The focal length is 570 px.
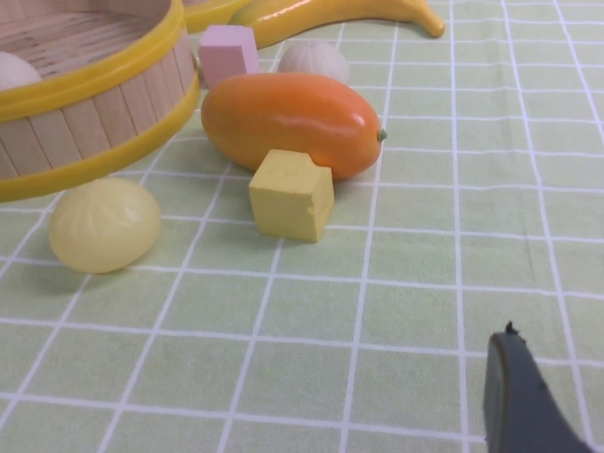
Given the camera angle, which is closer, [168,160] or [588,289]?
[588,289]

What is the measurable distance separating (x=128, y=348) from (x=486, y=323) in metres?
0.169

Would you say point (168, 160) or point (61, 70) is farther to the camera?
point (61, 70)

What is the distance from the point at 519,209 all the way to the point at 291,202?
131 millimetres

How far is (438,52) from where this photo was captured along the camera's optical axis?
1.511 feet

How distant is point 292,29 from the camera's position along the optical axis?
49.7 centimetres

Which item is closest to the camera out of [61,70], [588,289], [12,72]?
[588,289]

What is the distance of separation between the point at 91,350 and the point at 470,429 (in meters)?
0.176

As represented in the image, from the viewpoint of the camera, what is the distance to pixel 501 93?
40.7 cm

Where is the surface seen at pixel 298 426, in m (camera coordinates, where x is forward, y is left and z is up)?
(0.237, 0.001, -0.083)

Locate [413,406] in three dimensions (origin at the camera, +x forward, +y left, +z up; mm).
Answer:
(237, -47, -76)

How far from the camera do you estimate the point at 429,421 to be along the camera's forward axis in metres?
0.231

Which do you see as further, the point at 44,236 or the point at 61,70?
the point at 61,70

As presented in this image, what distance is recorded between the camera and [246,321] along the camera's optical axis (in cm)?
28.0

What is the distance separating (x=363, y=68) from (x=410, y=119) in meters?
0.082

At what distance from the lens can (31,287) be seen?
310 mm

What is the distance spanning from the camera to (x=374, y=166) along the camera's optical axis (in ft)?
1.178

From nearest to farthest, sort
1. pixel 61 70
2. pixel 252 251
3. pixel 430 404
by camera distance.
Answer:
pixel 430 404 < pixel 252 251 < pixel 61 70

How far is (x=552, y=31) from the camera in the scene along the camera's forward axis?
47.1 cm

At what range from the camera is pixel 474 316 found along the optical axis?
267 mm

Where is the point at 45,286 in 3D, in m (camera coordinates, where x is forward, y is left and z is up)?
(0.310, 0.133, -0.032)

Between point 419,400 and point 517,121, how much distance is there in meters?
0.226

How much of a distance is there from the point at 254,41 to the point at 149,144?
0.121m
